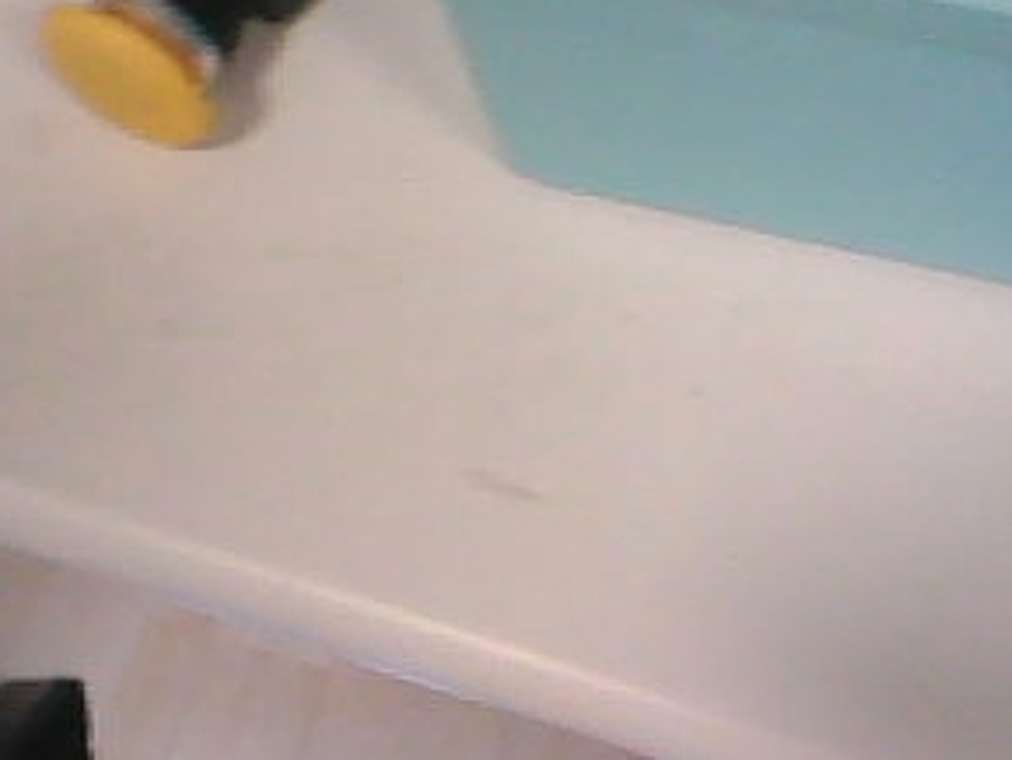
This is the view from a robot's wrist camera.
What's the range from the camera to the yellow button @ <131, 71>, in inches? 14 inches
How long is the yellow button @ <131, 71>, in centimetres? 4 centimetres
